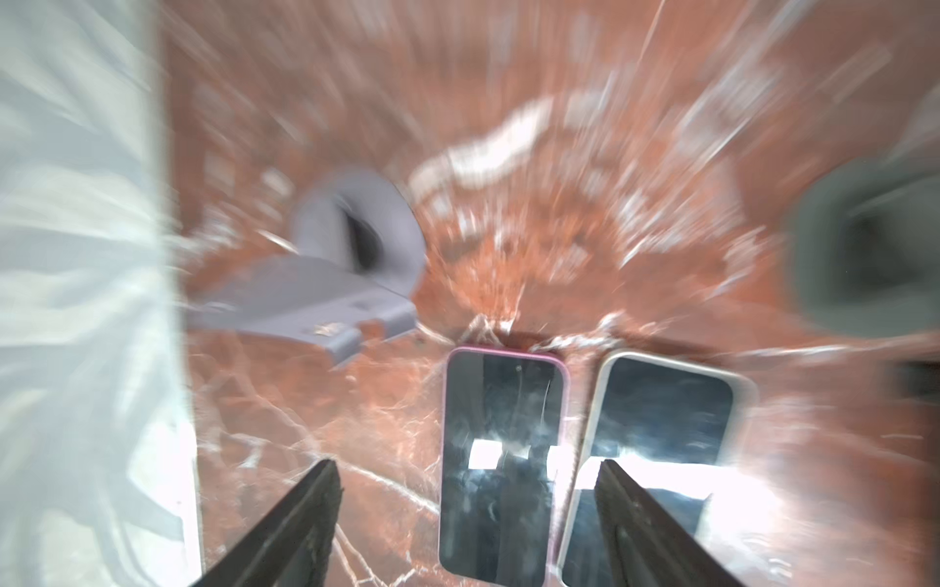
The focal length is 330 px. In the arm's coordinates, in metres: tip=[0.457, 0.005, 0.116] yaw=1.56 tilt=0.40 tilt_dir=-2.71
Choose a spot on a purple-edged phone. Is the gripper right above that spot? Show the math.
Purple-edged phone: at (504, 390)
Where the gripper would land: (496, 364)
Gap right in the image ~ 0.005 m
Gap up in the image ~ -0.014 m
Image right, in the arm's axes = (cos(yaw), sin(yaw)) = (cos(1.56), sin(1.56)) = (0.011, 1.000)
Image up, in the arm's axes = (-sin(yaw), cos(yaw)) = (-1.000, 0.011)
Move = gap right * image right + gap up * image up = 0.005 * (0.011, 1.000) + (-0.014) * (-1.000, 0.011) = (0.014, 0.005) m
New position = tip + move = (0.457, 0.005) + (0.014, 0.005) = (0.471, 0.010) m
Distance to move = sqrt(0.014**2 + 0.005**2) = 0.015 m
Lined up (within 0.02 m)? 0.015 < 0.02, so yes
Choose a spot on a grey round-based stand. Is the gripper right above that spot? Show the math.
Grey round-based stand: at (340, 239)
Where the gripper would land: (496, 364)
Gap right in the image ~ -0.101 m
Gap up in the image ~ 0.071 m
Image right, in the arm's axes = (cos(yaw), sin(yaw)) = (cos(1.56), sin(1.56)) = (0.011, 1.000)
Image up, in the arm's axes = (-sin(yaw), cos(yaw)) = (-1.000, 0.011)
Move = gap right * image right + gap up * image up = -0.101 * (0.011, 1.000) + 0.071 * (-1.000, 0.011) = (-0.072, -0.100) m
New position = tip + move = (0.457, 0.005) + (-0.072, -0.100) = (0.385, -0.095) m
Distance to move = sqrt((-0.072)**2 + (-0.100)**2) = 0.123 m
Lined up (within 0.02 m)? 0.123 >= 0.02, so no
